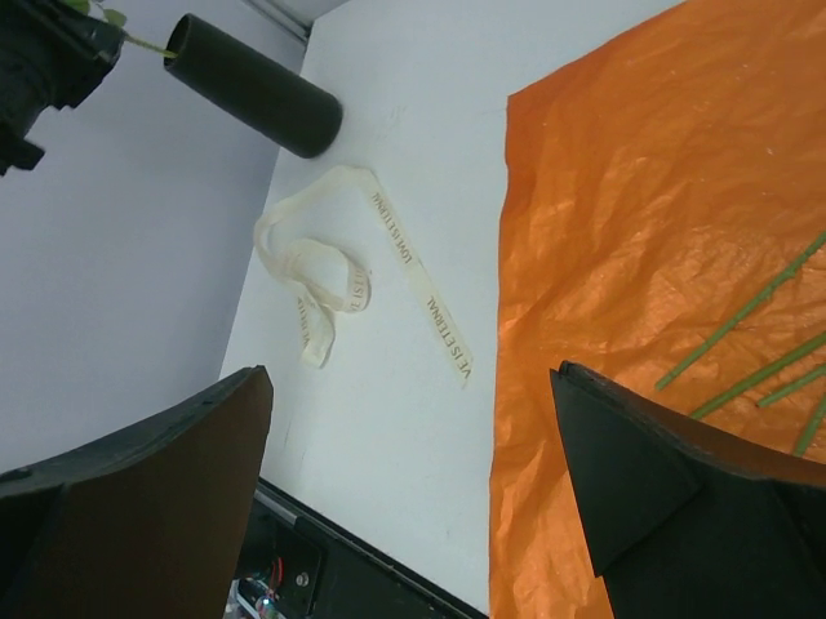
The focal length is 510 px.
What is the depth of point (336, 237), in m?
0.637
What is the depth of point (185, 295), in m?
0.789
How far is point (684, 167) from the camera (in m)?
0.358
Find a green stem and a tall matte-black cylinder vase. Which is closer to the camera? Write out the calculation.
Green stem: pixel (790, 271), depth ≈ 30.0 cm
Tall matte-black cylinder vase: pixel (248, 84), depth ≈ 60.3 cm
Depths: 30.0 < 60.3
Closer: green stem
